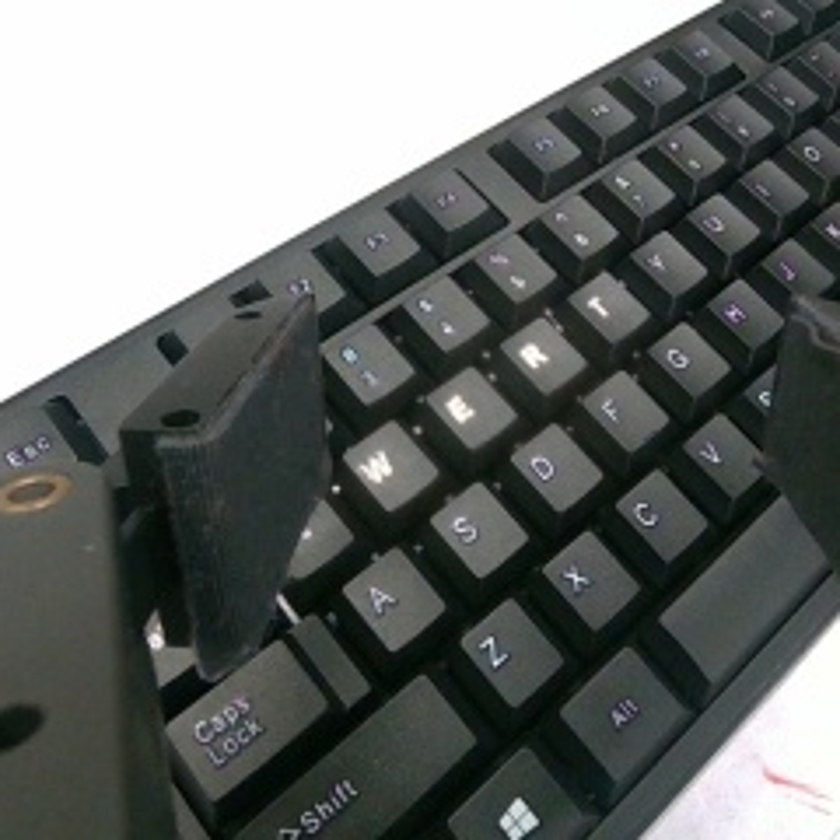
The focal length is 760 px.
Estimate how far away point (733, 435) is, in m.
0.149
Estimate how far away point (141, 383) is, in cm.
13.9
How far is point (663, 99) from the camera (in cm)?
18.5
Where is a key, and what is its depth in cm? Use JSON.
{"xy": [768, 568], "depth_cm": 14.0}
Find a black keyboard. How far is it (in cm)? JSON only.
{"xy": [561, 593], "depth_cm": 13.1}
